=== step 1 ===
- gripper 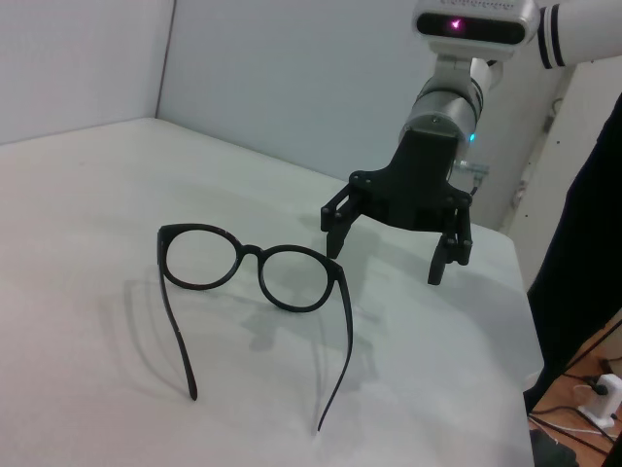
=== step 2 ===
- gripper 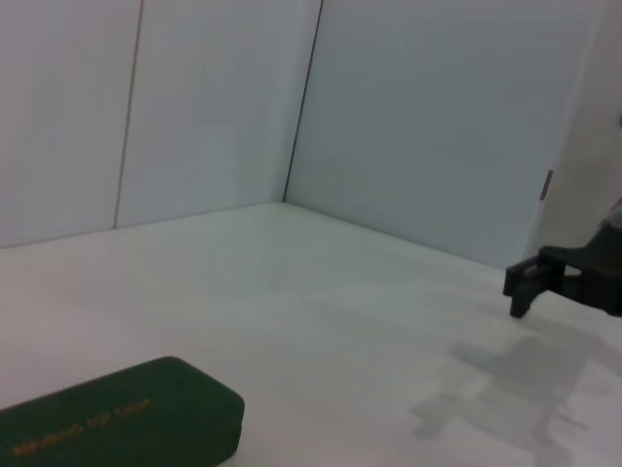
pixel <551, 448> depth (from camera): 40.1 cm
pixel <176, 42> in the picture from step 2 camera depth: 64.8 cm
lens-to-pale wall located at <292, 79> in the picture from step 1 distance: 87.2 cm
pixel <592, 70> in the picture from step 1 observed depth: 169.7 cm
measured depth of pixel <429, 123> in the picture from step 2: 86.1 cm
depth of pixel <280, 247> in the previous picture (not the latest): 46.9 cm
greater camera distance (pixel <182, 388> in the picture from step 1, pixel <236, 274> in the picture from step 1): pixel <236, 274> in the picture from step 1
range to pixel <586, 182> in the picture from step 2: 82.2 cm
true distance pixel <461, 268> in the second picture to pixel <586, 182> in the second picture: 21.2 cm
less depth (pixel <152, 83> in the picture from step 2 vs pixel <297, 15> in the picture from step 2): pixel <152, 83> in the picture from step 2
